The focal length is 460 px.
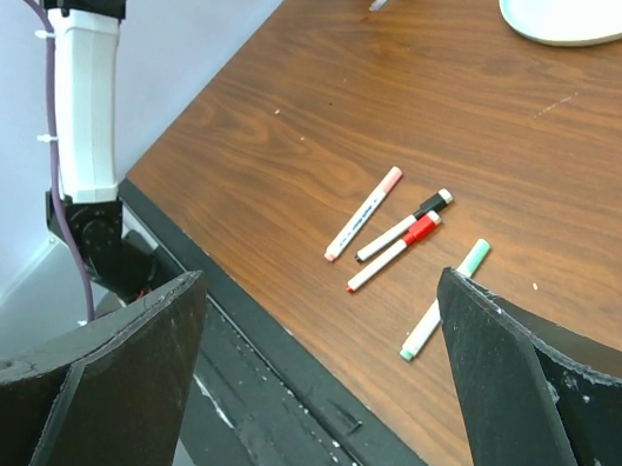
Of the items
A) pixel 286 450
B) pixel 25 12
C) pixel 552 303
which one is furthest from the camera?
pixel 25 12

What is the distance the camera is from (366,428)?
1.247ft

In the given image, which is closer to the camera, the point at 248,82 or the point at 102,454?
the point at 102,454

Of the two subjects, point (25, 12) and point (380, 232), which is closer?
point (380, 232)

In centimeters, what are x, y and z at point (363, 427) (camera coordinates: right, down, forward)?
(4.4, 16.0, 38.1)

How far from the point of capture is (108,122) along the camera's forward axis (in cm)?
50.8

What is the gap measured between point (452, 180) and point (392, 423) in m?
0.235

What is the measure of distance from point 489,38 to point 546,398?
551 mm

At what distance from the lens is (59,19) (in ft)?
1.493

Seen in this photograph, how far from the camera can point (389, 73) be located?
1.934 ft

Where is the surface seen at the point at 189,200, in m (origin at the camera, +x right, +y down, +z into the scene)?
(-0.173, -0.046, 0.667)

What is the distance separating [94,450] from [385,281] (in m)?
0.375

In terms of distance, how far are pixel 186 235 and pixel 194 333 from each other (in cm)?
51.2

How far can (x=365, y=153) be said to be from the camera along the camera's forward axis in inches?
21.18

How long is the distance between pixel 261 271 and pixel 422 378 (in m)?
0.223

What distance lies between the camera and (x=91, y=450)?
0.079 metres

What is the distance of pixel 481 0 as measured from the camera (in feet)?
1.883

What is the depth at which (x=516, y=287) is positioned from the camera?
1.227ft

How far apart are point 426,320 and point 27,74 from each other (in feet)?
2.183

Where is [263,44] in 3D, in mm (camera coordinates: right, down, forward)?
(-82, -328, 798)

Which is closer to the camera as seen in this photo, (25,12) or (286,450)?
(286,450)

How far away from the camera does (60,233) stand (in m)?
0.514

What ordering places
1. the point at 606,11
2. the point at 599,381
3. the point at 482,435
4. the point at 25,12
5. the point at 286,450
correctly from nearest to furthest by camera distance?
the point at 599,381, the point at 482,435, the point at 286,450, the point at 606,11, the point at 25,12
